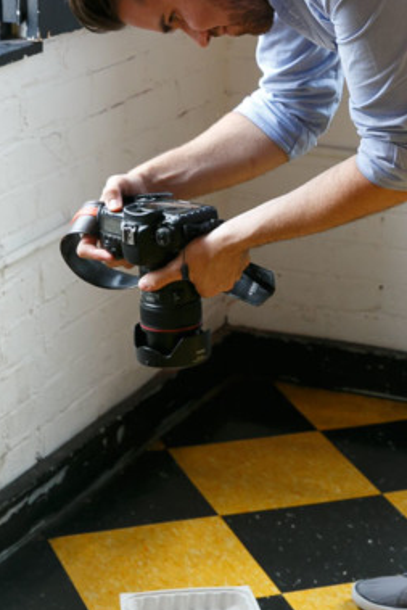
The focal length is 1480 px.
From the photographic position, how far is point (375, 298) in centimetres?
337

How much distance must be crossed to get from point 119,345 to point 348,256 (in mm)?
604

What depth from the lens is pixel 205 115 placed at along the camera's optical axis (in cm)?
328

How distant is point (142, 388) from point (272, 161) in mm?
1084

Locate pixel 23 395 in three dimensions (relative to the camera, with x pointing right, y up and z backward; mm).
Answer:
(-335, -167, -2780)

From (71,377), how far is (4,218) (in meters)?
0.44

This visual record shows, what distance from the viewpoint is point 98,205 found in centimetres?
208

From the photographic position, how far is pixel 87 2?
5.91ft

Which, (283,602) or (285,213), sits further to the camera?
(283,602)

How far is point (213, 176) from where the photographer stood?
7.15 ft

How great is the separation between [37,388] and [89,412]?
0.21 m

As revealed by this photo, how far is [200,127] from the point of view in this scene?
3.25m

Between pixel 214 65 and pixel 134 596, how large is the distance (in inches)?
50.1

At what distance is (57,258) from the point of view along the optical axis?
2.79 metres

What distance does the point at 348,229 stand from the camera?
11.0 feet

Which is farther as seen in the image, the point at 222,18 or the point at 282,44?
the point at 282,44

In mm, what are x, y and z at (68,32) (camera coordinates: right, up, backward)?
(-248, 498, -2690)

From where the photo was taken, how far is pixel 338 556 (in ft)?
9.09

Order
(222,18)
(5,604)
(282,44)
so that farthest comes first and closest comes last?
(5,604)
(282,44)
(222,18)

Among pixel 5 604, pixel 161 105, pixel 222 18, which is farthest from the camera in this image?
pixel 161 105

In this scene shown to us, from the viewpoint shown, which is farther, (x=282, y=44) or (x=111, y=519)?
(x=111, y=519)

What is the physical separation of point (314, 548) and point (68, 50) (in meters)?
1.03

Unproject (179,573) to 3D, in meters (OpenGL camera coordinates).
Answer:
(-0.04, -0.48, -2.69)
